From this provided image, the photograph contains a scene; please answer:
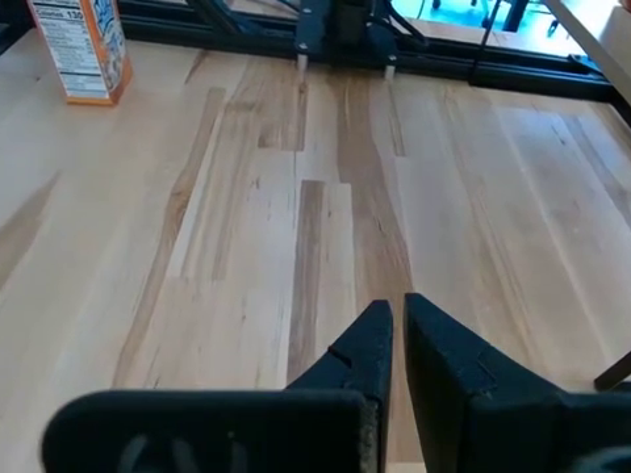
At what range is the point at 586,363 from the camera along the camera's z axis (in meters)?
0.279

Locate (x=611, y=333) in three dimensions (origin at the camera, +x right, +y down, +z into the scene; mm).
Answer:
(222, 73, 296)

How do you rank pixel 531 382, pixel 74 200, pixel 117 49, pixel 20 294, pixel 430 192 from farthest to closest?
pixel 117 49 > pixel 430 192 > pixel 74 200 > pixel 20 294 > pixel 531 382

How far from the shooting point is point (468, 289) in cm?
31.6

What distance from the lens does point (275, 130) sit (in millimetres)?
428

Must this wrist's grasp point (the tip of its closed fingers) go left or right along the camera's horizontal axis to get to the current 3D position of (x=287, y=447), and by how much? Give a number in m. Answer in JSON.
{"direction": "left", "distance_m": 0.024}

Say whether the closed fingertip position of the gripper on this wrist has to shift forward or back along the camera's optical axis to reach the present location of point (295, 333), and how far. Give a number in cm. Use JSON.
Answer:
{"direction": "forward", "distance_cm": 17.5}

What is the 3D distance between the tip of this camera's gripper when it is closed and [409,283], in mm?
215

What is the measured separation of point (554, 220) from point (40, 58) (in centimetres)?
54.9

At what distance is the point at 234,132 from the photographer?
16.62 inches

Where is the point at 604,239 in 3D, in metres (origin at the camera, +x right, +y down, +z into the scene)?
(0.262, 0.003, 0.361)

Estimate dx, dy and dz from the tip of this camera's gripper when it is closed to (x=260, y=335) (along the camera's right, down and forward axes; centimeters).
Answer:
(-5.6, 4.6, 17.3)

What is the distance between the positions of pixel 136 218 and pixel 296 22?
1.170 feet

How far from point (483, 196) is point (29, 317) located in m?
0.361

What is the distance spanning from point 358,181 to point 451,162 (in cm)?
10.6

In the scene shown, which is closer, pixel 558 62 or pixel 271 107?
pixel 271 107

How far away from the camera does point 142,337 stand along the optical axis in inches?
10.82

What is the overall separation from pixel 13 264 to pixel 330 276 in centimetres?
21.2

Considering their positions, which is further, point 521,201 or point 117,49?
point 117,49

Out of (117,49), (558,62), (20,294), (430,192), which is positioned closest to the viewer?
(20,294)

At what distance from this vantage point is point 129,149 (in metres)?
0.393

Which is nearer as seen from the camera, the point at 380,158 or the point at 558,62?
the point at 380,158

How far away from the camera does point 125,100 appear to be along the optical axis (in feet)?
1.447

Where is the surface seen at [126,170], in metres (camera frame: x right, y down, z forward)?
(-0.157, -0.056, 0.374)

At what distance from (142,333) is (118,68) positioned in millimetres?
289

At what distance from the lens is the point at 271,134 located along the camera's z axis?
0.424 metres

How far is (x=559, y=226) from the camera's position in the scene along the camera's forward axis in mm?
368
